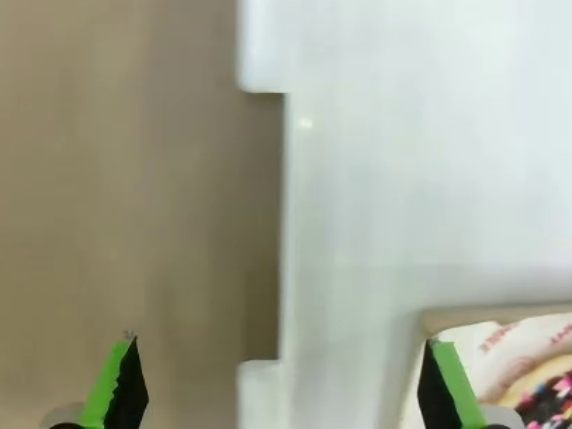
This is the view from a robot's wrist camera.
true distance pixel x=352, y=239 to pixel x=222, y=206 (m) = 0.051
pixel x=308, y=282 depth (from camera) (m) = 0.192
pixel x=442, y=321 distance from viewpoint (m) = 0.194
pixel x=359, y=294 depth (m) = 0.196
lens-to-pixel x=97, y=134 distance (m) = 0.184
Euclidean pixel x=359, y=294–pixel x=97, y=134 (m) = 0.119
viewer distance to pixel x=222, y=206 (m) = 0.193
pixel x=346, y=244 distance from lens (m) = 0.190
